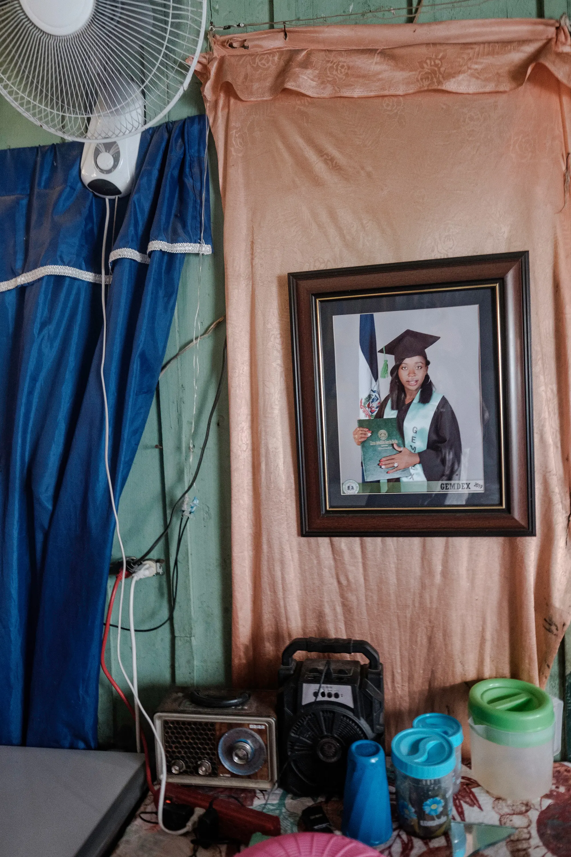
1. Please determine how far apart the black cable seen at <174, 508> and point <288, 577> are. (in millimeters) Just the number.
242
2. Which has the larger depth value, the plastic container with green lid seen at <511, 738> or the black cable seen at <174, 508>?
black cable
3. Distance, the framed photograph seen at <414, 398> to the vintage radio seen at <219, 737>, in millimeters? Just the number.
610
4. Tell me the distance from the viewpoint to the vintage radio. (in millimeters) Just the number.
1016
5. What's the depth to the framed photograph, in millimeters? Just the number.
1097
6. Checking: how far is point <150, 452> from my camera right now, in millimeters? Just the number.
1216
7. Tell me the distance from the viewpoint to point <531, 588>. (in millimeters) Just the number.
1062
